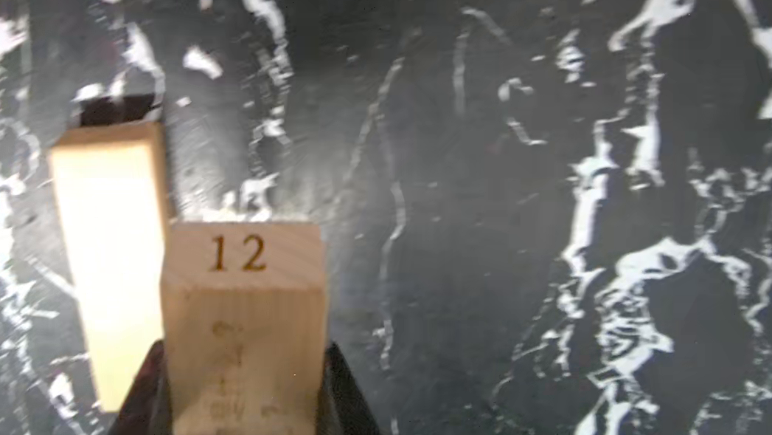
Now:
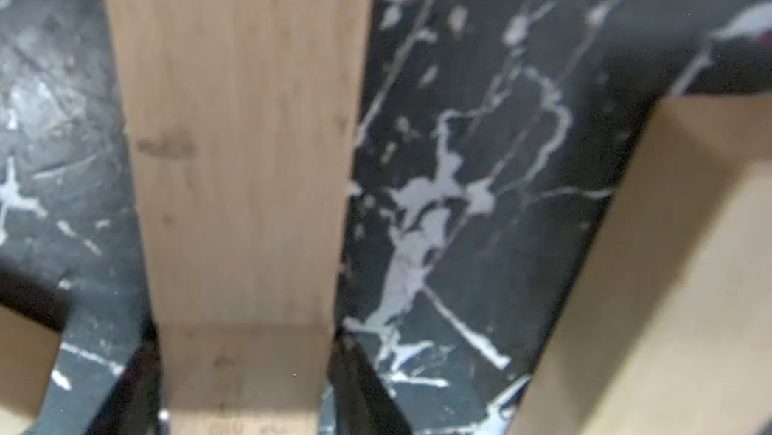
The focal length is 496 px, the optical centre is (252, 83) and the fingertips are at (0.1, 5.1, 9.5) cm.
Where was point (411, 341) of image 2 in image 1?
[23, 281]
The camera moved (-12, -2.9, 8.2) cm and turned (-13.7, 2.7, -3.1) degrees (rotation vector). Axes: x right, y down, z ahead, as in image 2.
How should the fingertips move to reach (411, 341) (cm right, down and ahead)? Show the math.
Match in image 1: (23, 281)
Lens distortion: small
Corrected for the turn = (23, 281) rotated by (13.7, -2.7, 3.1) degrees = (2, 144)
Shift in x = 2 − 411 = -409 px
Pixels from centre = 2 − 252 = -250 px
Depth = (focal length × move right − pixels from centre × move ahead) / shift = (496 × (-12) − (-250) × 8.2) / (-409) = (-5952 − (-2050)) / (-409) = -3902 / (-409) = 9.5 cm
Right of the camera ≈ 3.1 cm
Down from the camera ≈ 4.6 cm
Offset = (right, down, depth) − fingertips = (3.1, 4.6, 9.5) − (0.1, 5.1, 9.5) = (3.0, -0.5, 0.0) cm
Is that point where the fingertips would close? maybe
